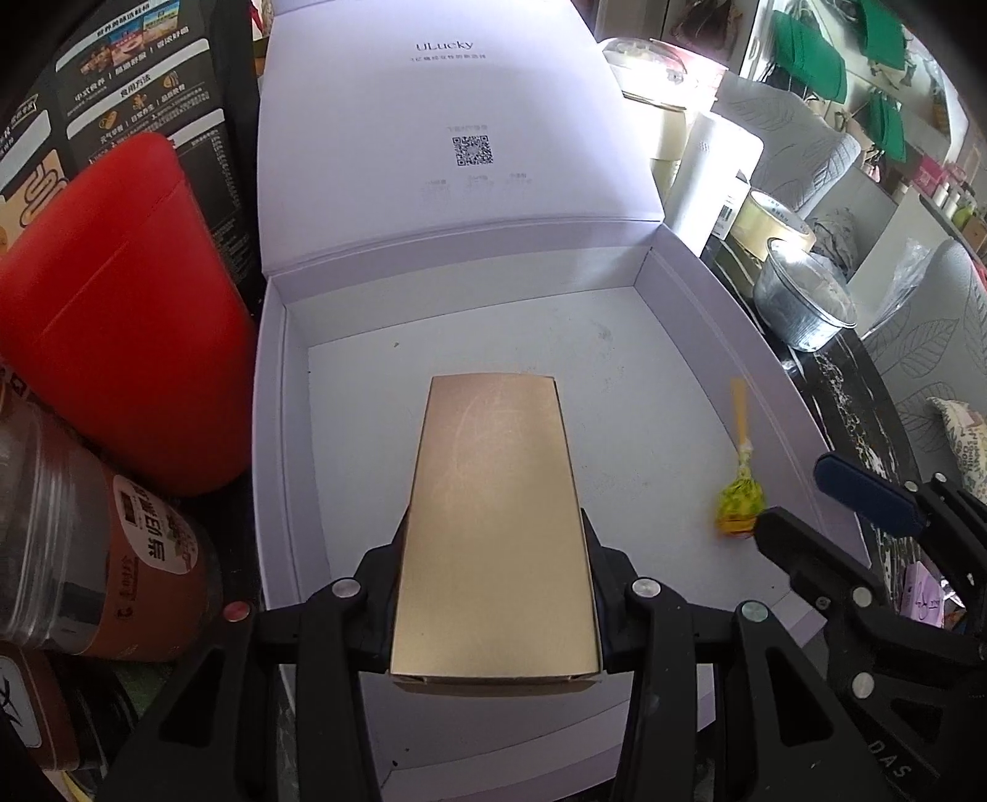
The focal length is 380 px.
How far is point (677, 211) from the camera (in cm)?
22.0
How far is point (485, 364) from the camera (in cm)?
19.4
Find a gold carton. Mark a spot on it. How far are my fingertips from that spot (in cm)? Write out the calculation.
Where the fingertips would meet: at (490, 516), depth ≈ 13.1 cm
Gold carton: at (493, 525), depth ≈ 8.9 cm
Ahead = object depth - fingertip depth = 8.9 - 13.1 = -4.2 cm
Right of the fingertips ≈ 0.1 cm
Down from the fingertips ≈ -0.9 cm
Total distance = sqrt(ahead^2 + right^2 + down^2) = sqrt((-4.2)^2 + 0.1^2 + (-0.9)^2) = 4.3 cm
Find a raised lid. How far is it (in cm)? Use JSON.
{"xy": [445, 124], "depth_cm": 15.2}
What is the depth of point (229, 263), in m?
0.17
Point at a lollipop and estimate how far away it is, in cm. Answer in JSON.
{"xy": [737, 508], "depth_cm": 13.6}
